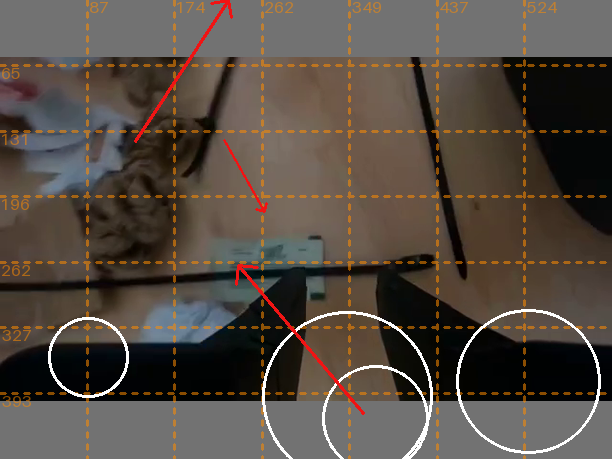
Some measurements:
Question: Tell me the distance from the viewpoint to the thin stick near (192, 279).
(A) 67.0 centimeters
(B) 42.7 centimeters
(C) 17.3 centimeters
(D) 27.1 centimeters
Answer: C

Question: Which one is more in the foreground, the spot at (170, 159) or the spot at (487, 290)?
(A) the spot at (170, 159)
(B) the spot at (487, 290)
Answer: B

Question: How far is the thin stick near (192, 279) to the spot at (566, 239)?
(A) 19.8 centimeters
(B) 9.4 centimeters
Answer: A

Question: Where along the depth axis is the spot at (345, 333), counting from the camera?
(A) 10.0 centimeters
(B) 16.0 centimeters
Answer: B

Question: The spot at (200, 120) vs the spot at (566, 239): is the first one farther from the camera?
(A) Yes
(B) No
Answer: A

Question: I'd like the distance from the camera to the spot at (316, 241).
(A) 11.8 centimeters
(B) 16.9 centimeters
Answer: B

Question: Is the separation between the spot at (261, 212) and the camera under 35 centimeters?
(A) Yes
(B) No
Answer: A

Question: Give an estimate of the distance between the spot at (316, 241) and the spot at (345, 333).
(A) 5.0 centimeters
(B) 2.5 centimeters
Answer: A

